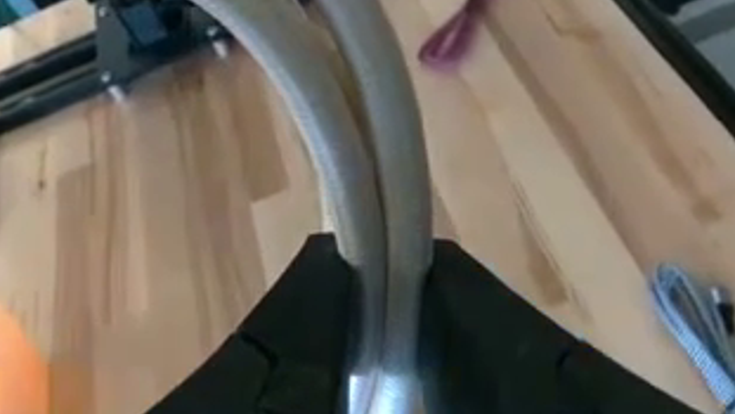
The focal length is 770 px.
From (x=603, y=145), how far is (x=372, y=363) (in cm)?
45.9

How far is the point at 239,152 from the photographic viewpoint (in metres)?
0.623

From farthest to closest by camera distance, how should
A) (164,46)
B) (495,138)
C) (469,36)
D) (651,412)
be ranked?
(164,46)
(469,36)
(495,138)
(651,412)

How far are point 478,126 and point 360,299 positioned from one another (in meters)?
0.483

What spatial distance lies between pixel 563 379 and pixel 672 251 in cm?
43.6

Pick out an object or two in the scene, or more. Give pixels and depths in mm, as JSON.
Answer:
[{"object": "coil", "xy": [386, 126], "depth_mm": 93}]

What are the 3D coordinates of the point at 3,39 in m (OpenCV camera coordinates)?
(-0.410, -0.188, 0.823)

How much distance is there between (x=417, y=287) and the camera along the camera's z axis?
100mm

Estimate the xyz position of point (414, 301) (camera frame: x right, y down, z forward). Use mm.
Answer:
(6, 12, 101)

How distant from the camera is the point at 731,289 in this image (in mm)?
449

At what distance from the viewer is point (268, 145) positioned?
61.7 centimetres

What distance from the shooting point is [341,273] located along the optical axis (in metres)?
0.093

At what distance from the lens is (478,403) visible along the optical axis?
0.255 feet

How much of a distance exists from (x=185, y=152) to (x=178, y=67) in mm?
117

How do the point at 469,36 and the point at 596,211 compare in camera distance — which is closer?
the point at 596,211

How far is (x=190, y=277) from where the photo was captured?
55.8 centimetres

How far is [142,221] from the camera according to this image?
0.606 meters

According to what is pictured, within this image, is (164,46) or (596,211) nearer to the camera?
(596,211)
